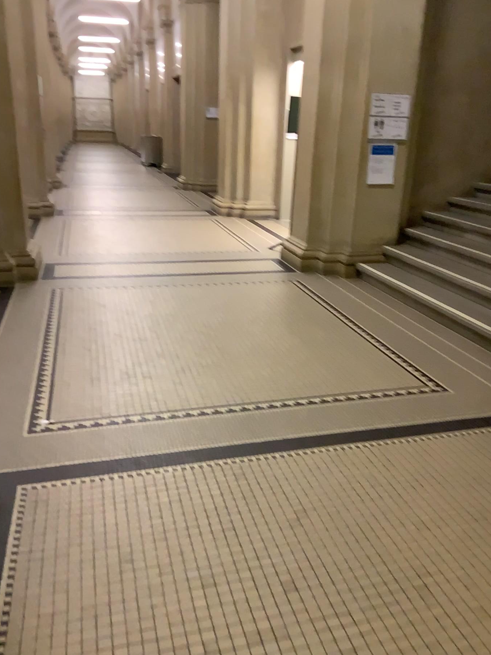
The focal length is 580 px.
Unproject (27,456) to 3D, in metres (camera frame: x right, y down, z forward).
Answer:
(-1.02, 0.60, 2.70)

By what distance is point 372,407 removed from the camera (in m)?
3.29

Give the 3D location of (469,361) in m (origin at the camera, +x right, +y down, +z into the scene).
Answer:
(1.53, 0.23, 3.93)

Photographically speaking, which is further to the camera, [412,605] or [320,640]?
[412,605]

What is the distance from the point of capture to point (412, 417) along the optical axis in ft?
10.4

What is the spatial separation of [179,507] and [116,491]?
295 mm

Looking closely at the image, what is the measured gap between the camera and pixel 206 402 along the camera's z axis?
3.27m

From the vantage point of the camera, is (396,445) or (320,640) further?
(396,445)

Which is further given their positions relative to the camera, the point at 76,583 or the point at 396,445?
the point at 396,445

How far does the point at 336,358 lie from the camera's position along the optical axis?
12.9ft

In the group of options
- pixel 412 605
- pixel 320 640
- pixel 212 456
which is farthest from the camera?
pixel 212 456

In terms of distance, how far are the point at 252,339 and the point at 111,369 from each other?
1089 mm

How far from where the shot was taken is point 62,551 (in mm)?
2110

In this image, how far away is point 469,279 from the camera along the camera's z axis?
16.2 feet

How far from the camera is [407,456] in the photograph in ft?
9.21

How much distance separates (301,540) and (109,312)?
2936 millimetres

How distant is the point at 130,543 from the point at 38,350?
209 cm

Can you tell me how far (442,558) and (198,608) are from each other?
92 cm

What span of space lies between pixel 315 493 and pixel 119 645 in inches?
41.3

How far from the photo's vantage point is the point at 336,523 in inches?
90.7

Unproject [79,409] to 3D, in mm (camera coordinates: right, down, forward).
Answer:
(-902, 448, 3129)

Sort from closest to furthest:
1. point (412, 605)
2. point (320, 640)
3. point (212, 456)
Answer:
1. point (320, 640)
2. point (412, 605)
3. point (212, 456)

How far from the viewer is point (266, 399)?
333cm
